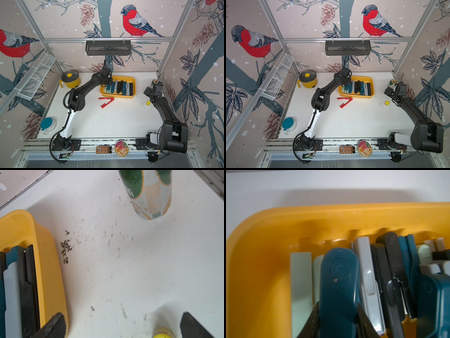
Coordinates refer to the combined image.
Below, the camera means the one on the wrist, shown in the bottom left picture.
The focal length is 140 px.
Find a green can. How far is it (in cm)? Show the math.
Pixel: (146, 173)
Edge pixels: (118, 171), (172, 173)
Size in the image = √((172 - 118)² + (173 - 171)²) = 54 px
Actual size ≈ 6.3 cm
Depth = focal length · actual size / size in the image = 140 · 6.3 / 54 = 16.3 cm
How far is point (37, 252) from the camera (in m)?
0.21
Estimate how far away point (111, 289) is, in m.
0.23
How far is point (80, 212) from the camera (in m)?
0.30
